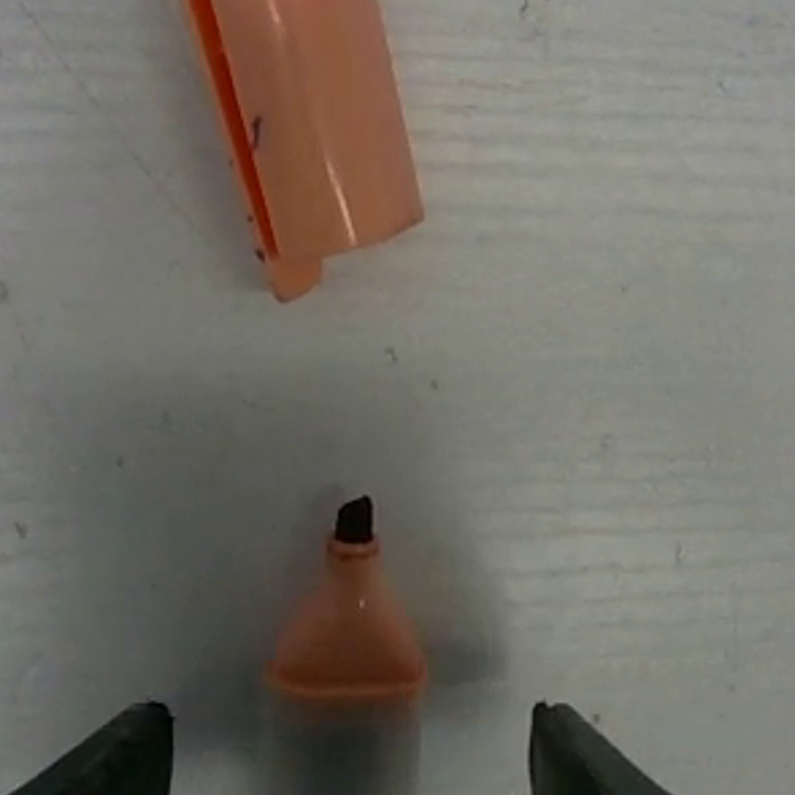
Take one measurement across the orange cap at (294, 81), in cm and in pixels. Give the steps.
True size ≈ 2.0 cm
Edges: (216, 99), (390, 59)
Size in pixels = √((390 - 216)² + (99 - 59)²) = 179 px
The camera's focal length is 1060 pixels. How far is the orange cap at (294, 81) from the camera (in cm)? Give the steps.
Distance from the camera = focal length × true size / size in pixels = 1060 × 2.0 / 179 = 11.8 cm
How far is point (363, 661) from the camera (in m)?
0.144
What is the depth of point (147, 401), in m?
0.140
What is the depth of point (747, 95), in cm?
13.9
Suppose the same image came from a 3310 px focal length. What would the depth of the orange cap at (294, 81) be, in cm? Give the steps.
Distance from the camera = focal length × true size / size in pixels = 3310 × 2.0 / 179 = 37.0 cm
